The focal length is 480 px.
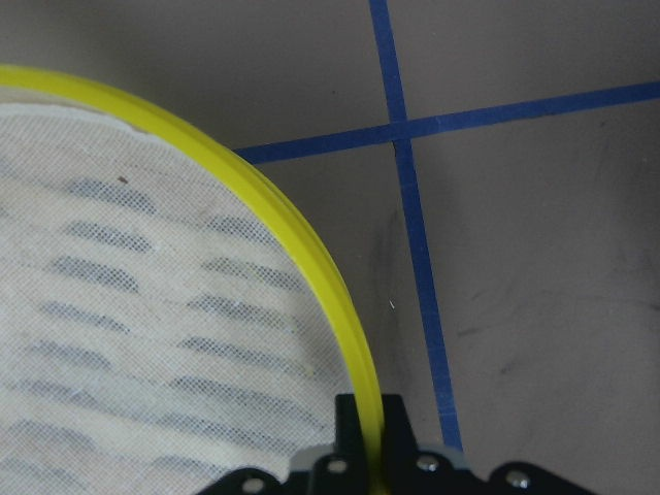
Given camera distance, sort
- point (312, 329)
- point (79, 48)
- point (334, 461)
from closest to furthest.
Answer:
point (334, 461) → point (312, 329) → point (79, 48)

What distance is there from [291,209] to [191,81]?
0.557ft

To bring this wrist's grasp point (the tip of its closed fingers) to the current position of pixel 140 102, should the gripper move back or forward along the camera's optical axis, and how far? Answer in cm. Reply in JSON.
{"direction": "back", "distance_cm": 3.0}

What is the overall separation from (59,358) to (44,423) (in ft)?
0.078

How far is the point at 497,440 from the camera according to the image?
26.6 centimetres

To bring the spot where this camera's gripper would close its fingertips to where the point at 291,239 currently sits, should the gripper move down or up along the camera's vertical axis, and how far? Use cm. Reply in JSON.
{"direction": "up", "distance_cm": 6.1}

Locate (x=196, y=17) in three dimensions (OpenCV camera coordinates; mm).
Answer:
(-79, -128, 268)

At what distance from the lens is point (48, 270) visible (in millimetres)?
161

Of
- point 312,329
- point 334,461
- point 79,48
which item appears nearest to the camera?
point 334,461

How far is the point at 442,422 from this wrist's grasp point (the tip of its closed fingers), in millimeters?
123

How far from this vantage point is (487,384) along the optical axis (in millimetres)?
267

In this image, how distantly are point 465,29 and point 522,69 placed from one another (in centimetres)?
4.0

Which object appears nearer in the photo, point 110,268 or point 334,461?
point 334,461

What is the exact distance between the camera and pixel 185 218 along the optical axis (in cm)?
15.8

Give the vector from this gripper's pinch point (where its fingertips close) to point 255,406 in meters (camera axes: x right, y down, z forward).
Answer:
(-0.038, -0.005, 0.003)

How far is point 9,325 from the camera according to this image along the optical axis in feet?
0.531

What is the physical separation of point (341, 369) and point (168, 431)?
0.066 m

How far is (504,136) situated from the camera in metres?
0.271

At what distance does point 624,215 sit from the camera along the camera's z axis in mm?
271

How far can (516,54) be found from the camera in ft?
0.892

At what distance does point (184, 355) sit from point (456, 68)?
0.697 feet

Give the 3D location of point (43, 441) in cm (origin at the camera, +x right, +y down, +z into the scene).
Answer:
(-10.2, 6.9, 16.5)

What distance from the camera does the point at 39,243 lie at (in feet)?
0.524

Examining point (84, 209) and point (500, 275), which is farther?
point (500, 275)

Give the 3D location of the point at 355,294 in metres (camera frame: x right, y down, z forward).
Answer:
(0.011, 0.028, 0.266)

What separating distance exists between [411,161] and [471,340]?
106mm

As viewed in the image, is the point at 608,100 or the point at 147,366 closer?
the point at 147,366
